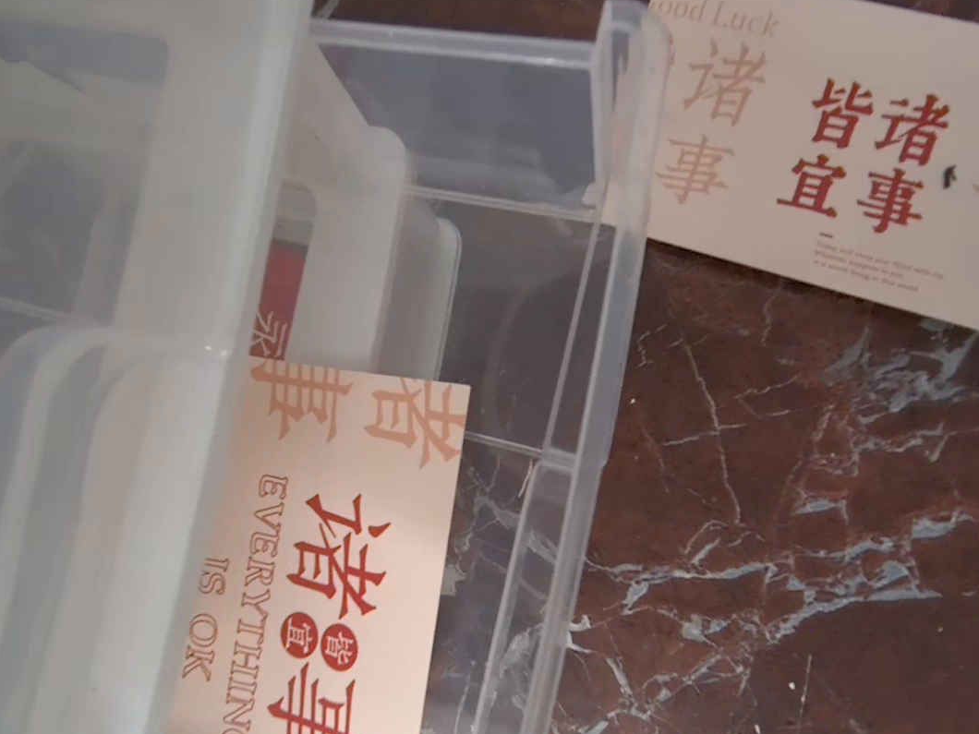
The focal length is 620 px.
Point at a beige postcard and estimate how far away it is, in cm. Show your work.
Position in the image: (864, 126)
Edges: (823, 285), (878, 5)
Apparent span = √((878 - 823)² + (285 - 5)²) = 285 px
Real span ≈ 9.6 cm
Depth = focal length × real span / apparent span = 620 × 9.6 / 285 = 20.9 cm
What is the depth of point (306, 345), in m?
0.189
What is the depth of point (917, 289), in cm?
21.2
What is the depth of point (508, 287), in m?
0.248
